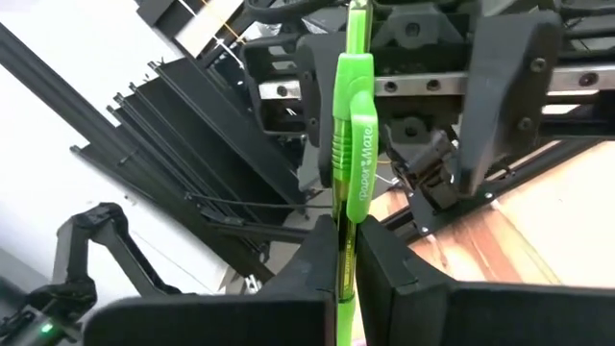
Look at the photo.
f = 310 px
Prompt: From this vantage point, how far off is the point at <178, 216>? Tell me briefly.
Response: It's 0.52 meters away.

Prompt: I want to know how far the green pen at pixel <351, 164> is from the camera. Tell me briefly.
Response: I'd estimate 0.09 meters.

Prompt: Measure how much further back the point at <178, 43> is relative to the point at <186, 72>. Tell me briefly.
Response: by 0.58 meters

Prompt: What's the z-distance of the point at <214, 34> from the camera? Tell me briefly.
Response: Close to 3.25 meters.

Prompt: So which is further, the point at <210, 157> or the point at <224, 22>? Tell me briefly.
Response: It's the point at <224, 22>.

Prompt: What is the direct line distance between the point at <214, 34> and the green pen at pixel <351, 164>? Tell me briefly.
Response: 3.63 meters or so.

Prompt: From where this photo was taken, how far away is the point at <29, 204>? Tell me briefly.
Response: Roughly 2.60 meters from the viewpoint.

